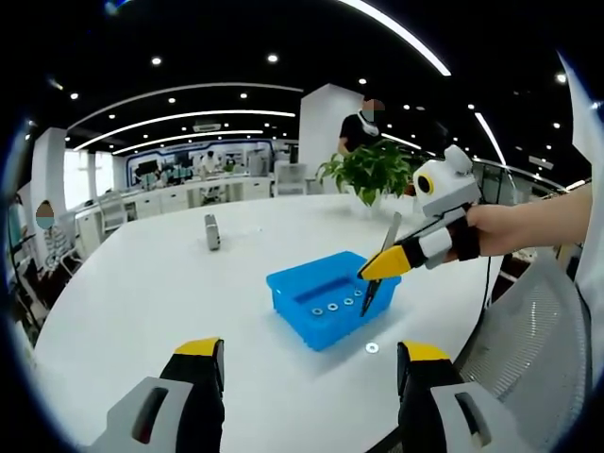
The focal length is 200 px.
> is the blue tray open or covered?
it's open at the top.
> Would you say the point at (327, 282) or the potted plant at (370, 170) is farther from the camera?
The potted plant
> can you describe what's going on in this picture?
a hand-held gripper with yellow tips is reaching over a blue tray on a white table, and the tray has a few small metal rings in it. another gripper's jaws show at the bottom of the view. behind the table is a big office with a dark ceiling, bright strip lights and a few people.
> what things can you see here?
a white table, a blue tray, some small metal rings, a hand-held gripper, a leafy plant, a small grey object, chairs, desks and a few people.
